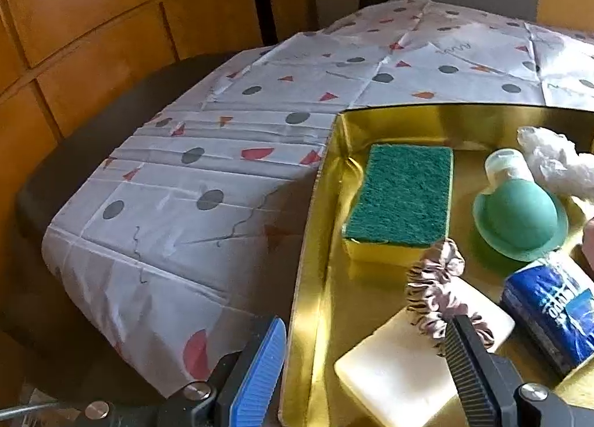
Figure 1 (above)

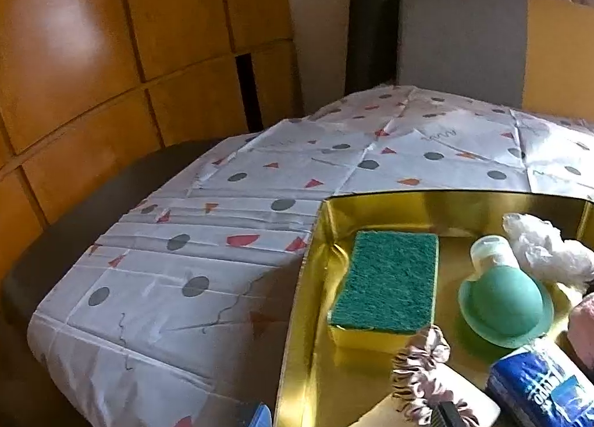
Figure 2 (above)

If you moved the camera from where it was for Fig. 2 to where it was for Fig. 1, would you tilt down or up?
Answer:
Down.
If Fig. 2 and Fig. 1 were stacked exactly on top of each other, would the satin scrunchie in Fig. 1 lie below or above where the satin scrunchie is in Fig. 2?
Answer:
Above.
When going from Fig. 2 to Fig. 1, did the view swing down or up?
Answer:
Down.
